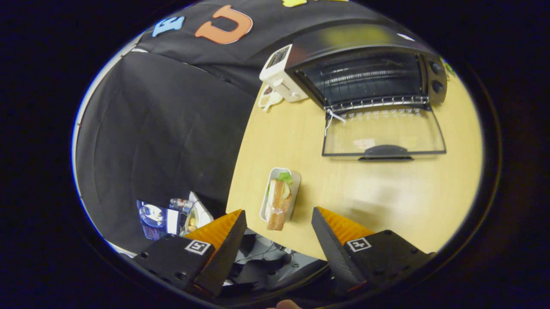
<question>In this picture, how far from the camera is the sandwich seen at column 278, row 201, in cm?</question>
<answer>27.6cm</answer>
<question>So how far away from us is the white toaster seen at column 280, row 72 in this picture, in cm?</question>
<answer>30.2cm</answer>
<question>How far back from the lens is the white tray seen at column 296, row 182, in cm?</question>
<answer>35.3cm</answer>
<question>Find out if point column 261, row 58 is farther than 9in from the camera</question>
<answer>Yep</answer>
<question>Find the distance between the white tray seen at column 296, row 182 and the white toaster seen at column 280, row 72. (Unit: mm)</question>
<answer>333mm</answer>
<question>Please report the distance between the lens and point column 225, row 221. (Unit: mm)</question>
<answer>111mm</answer>
